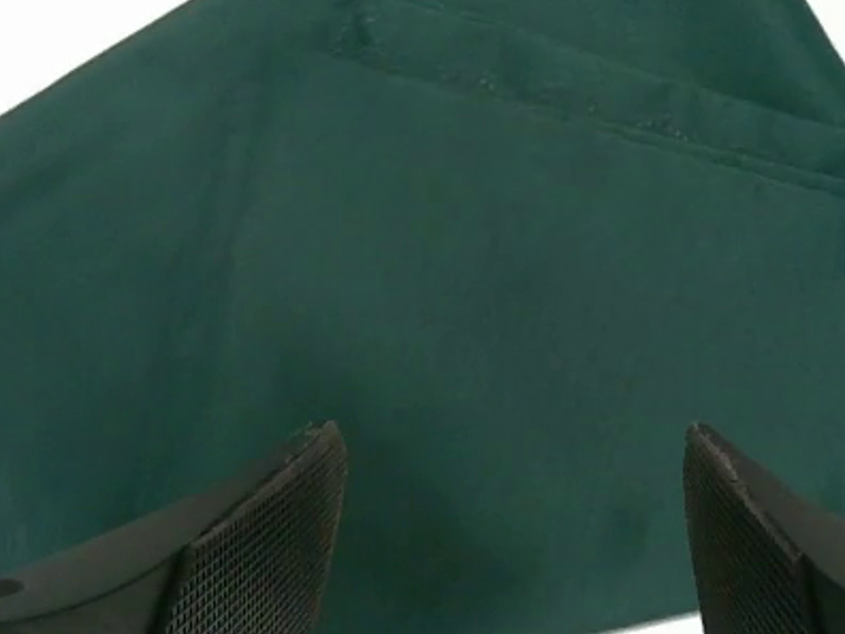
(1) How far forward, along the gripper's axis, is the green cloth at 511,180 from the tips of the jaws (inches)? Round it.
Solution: 6 in.
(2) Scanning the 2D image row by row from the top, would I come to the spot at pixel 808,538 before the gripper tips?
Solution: No.
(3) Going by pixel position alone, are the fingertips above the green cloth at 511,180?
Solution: No.
